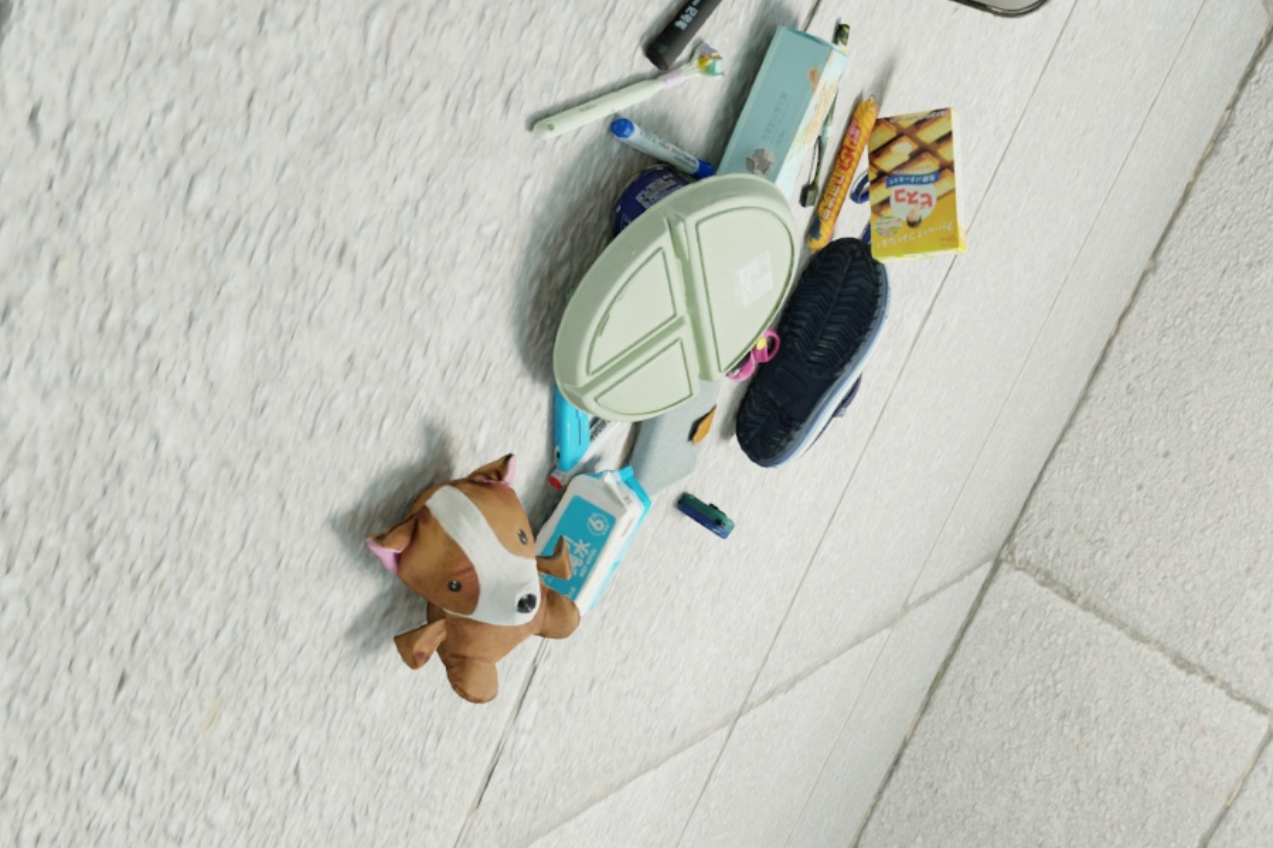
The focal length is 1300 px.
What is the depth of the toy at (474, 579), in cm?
94.6
